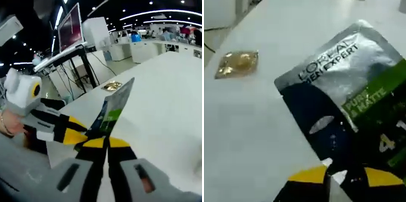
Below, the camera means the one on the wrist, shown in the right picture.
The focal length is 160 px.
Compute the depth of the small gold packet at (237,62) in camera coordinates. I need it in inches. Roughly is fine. 9 inches
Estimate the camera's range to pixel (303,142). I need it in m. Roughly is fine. 0.14 metres
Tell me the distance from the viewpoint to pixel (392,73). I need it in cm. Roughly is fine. 12 centimetres
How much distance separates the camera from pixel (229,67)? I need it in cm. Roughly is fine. 22 centimetres
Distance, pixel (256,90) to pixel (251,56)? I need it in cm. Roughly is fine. 8 centimetres
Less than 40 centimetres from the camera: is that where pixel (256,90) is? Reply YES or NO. YES
